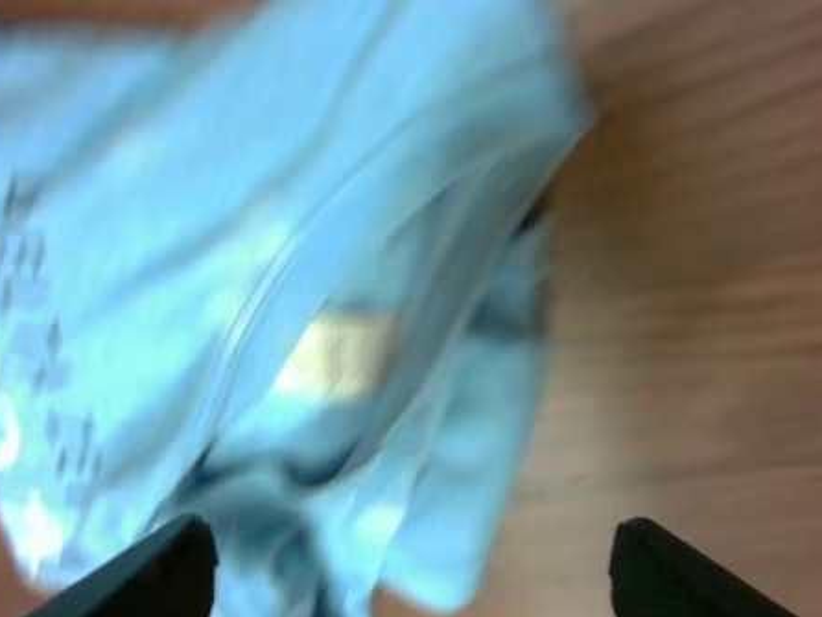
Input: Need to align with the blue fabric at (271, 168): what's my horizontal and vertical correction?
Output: 46 mm left and 38 mm up
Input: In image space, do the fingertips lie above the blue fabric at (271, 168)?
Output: no
